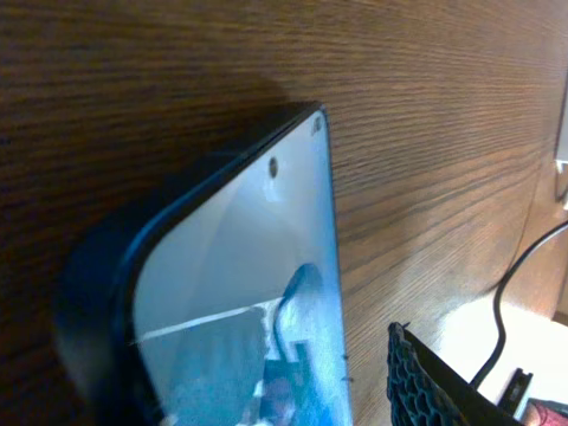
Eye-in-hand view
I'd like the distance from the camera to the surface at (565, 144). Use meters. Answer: It's roughly 0.333 m from the lens.
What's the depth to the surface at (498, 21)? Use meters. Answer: 0.175 m.
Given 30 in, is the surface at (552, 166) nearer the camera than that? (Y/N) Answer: Y
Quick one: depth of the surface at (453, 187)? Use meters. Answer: The surface at (453, 187) sits about 0.181 m away.
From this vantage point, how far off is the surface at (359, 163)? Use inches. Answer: Roughly 4.8 in from the viewpoint.
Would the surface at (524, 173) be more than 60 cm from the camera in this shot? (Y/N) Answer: N
